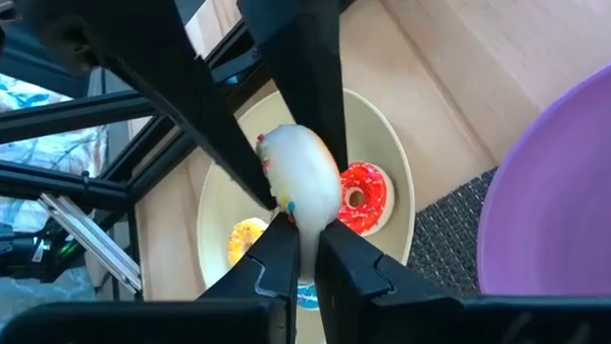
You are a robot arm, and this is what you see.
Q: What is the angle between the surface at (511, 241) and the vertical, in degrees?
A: 50
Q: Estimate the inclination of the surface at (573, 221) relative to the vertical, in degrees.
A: 80
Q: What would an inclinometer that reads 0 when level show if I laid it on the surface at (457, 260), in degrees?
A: 1
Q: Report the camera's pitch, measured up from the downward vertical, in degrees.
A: 39
